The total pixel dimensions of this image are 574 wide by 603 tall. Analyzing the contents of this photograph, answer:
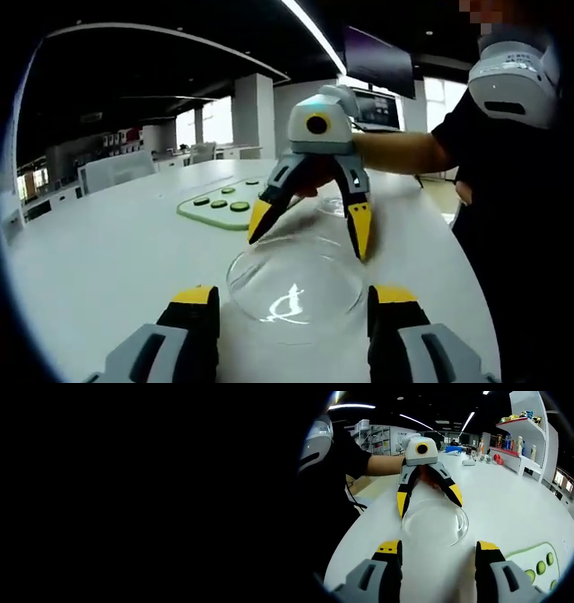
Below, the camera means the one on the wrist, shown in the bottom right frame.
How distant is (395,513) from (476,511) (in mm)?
170

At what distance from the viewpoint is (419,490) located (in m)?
0.257

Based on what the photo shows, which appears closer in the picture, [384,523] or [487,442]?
[384,523]

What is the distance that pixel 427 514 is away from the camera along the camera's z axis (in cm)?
17.8

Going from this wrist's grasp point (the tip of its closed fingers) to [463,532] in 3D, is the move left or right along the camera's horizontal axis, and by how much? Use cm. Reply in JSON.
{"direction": "right", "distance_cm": 3.1}

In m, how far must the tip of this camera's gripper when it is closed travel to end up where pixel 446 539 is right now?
0.011

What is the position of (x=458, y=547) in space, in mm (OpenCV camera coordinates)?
(30, 73, 120)

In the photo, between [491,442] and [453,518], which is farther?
[491,442]

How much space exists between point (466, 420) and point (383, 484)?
5.630 m

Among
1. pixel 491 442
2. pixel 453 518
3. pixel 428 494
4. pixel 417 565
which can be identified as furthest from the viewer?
pixel 491 442

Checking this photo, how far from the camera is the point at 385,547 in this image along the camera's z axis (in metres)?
0.075

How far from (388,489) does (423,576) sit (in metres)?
0.250

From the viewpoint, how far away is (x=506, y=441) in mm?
658

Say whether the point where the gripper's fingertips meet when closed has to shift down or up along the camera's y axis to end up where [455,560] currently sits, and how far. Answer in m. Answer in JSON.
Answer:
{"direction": "down", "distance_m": 0.029}

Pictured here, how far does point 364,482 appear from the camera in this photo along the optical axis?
2.188 meters

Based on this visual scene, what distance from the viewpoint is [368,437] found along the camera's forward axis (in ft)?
8.975

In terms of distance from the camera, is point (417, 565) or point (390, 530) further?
point (390, 530)

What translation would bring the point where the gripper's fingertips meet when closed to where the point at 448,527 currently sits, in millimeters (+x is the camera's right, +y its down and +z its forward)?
(8, -3, 23)

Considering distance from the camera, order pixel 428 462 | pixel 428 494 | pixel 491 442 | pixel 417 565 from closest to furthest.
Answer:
pixel 417 565
pixel 428 462
pixel 428 494
pixel 491 442

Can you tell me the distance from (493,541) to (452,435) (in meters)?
6.929

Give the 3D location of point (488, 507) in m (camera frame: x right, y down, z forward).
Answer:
(0.120, 0.025, 0.196)

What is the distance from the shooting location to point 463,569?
90mm

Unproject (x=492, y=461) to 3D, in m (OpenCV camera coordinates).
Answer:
(0.528, -0.344, 0.733)

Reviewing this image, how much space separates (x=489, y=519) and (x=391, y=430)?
20.477 feet

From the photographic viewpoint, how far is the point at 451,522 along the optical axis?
0.531ft

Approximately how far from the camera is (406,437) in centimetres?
18.4

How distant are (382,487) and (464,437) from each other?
601.8 cm
